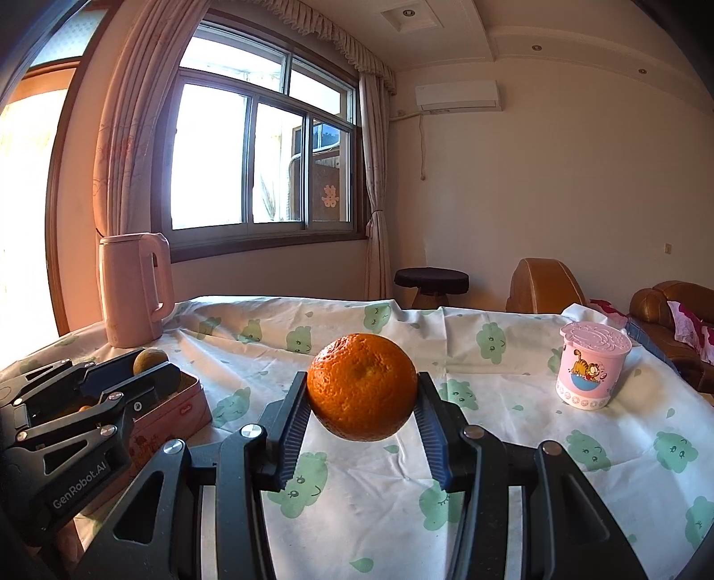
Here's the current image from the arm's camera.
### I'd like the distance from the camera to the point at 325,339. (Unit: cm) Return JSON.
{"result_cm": 40.3}

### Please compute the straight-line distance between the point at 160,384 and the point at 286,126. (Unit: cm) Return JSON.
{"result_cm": 200.3}

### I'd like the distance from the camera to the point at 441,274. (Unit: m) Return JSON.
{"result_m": 2.082}

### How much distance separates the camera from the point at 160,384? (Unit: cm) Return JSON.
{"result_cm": 11.6}

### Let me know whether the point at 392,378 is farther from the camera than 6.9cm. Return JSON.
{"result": true}

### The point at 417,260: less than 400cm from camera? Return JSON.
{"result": true}

